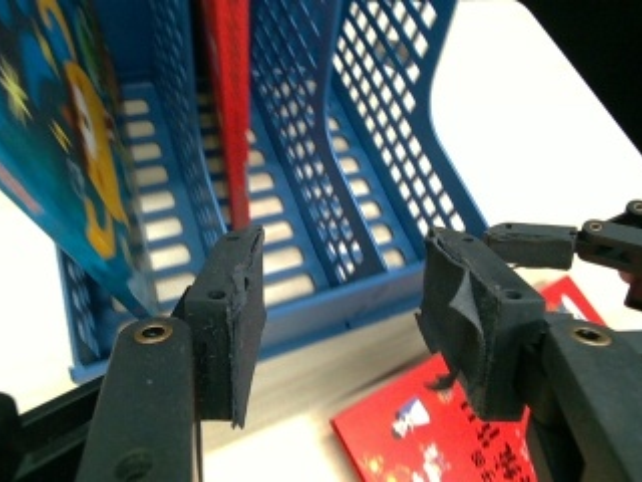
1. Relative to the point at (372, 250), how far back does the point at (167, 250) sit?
52 mm.
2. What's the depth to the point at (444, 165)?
309 mm.
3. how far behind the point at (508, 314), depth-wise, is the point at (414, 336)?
263 mm.
